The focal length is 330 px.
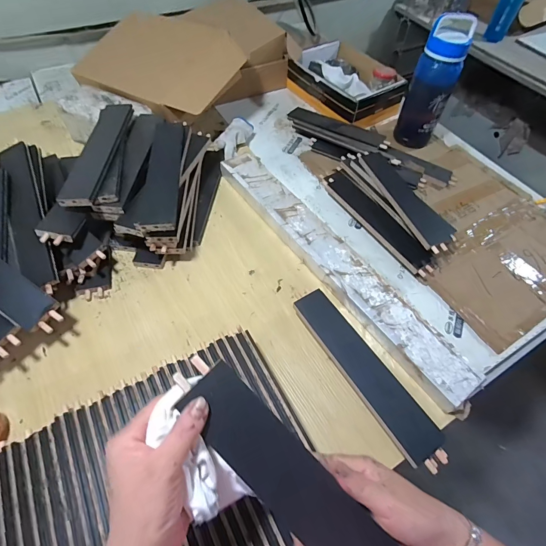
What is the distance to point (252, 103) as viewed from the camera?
3.372ft

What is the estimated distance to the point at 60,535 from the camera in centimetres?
37.5

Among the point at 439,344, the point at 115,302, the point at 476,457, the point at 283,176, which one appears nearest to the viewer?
the point at 439,344

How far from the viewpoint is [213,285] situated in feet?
2.076

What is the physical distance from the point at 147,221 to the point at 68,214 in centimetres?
14.4

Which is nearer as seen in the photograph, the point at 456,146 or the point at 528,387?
the point at 456,146

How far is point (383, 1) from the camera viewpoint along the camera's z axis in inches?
59.12

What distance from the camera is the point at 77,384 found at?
528 millimetres

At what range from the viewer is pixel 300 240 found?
64.4 cm

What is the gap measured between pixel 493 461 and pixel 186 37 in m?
1.777

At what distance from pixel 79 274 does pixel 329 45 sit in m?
0.982

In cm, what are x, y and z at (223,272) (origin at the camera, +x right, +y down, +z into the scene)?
(-9.5, -0.2, 64.8)

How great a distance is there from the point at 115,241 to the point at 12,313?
215 millimetres

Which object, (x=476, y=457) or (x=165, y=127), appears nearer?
(x=165, y=127)

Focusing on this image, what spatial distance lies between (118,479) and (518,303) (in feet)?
2.363

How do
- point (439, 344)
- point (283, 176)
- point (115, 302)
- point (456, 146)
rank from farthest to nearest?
point (456, 146) > point (283, 176) > point (115, 302) > point (439, 344)

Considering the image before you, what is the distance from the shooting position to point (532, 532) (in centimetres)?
118.5

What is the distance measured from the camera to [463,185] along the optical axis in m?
0.849

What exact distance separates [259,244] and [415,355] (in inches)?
14.18

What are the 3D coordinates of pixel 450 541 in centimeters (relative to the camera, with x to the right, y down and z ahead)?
(15.7, 23.6, 28.8)

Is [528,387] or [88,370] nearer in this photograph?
[88,370]

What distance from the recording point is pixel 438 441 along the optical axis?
454mm

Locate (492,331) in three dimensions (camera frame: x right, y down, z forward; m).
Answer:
(0.412, 0.109, 0.608)
